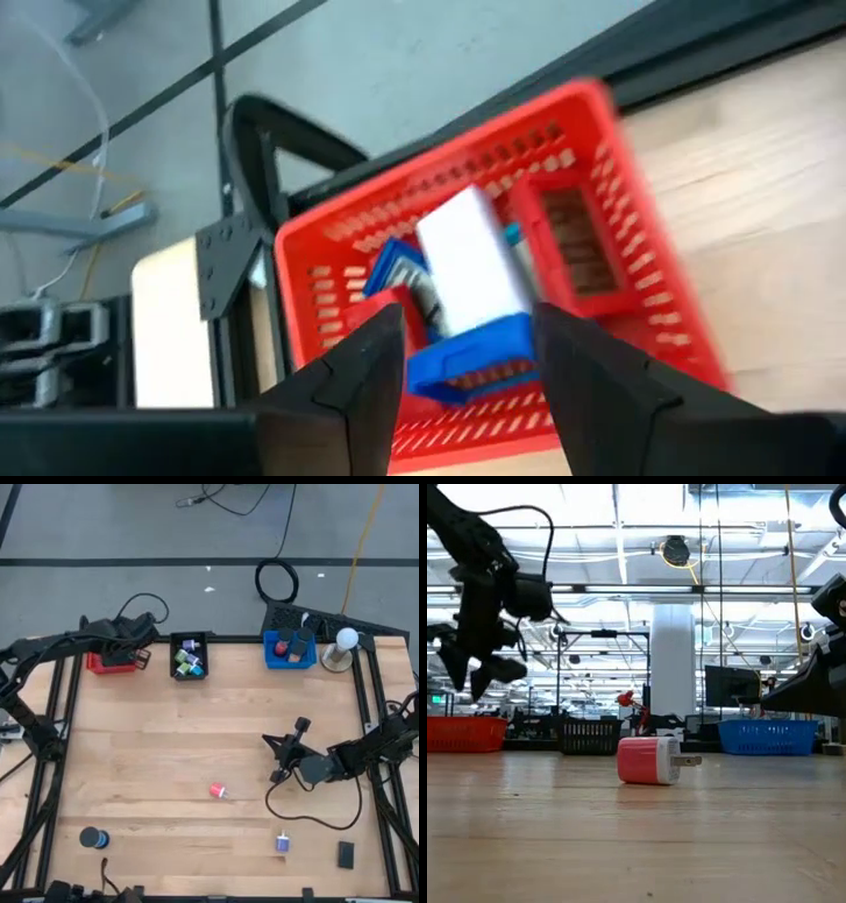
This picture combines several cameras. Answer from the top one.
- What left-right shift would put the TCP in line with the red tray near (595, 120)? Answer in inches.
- 1.7 in to the right
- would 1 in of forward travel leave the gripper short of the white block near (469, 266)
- yes
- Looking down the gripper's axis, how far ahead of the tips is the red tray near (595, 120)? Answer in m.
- 0.046 m
